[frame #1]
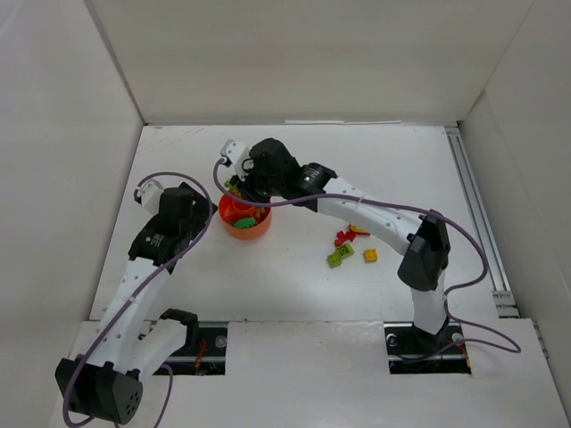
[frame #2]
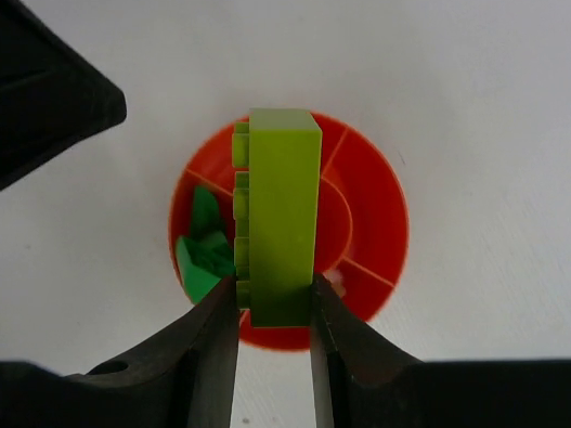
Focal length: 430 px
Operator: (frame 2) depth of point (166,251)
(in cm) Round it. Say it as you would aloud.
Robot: thirty-four centimetres
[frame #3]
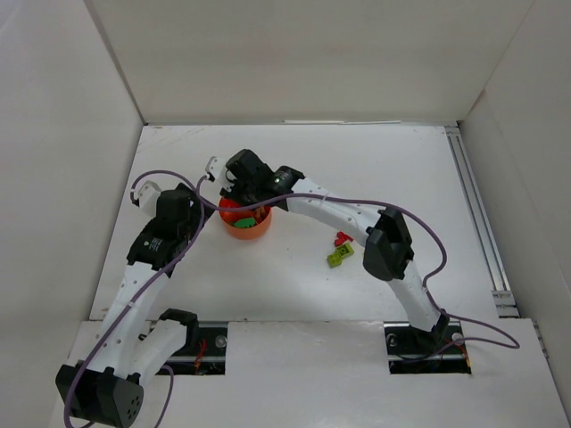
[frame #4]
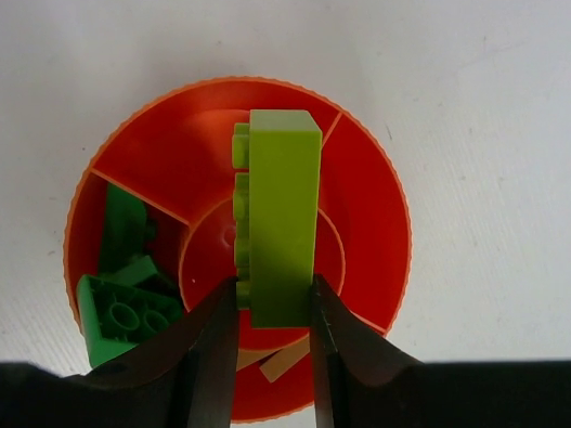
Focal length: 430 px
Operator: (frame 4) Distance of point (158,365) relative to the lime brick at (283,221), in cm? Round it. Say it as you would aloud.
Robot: six centimetres
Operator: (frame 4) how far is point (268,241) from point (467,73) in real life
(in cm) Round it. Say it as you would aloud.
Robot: twenty-five centimetres
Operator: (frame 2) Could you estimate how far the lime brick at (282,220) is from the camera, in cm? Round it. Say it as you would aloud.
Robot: twelve centimetres
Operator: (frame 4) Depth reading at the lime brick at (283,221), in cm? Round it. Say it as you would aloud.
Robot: twelve centimetres
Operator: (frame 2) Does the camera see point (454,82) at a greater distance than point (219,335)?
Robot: yes
